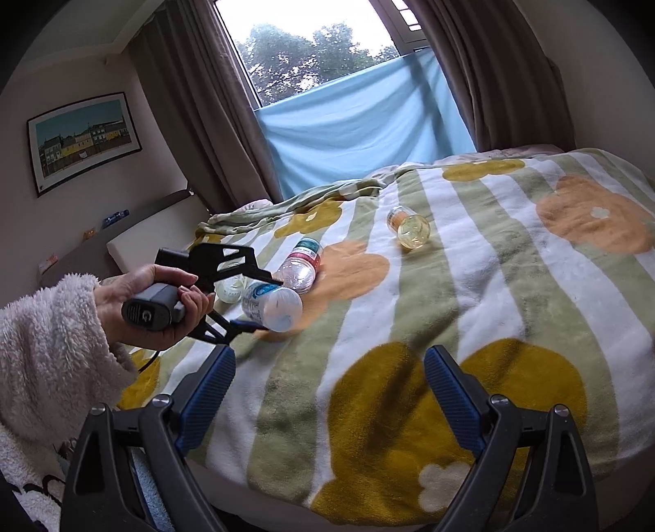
How far back from the lens is the point at (x=161, y=171)? (Unit: inches) A rough figure will do. Digits only.
45
Find a striped floral blanket and give the pixel.
(x=491, y=286)
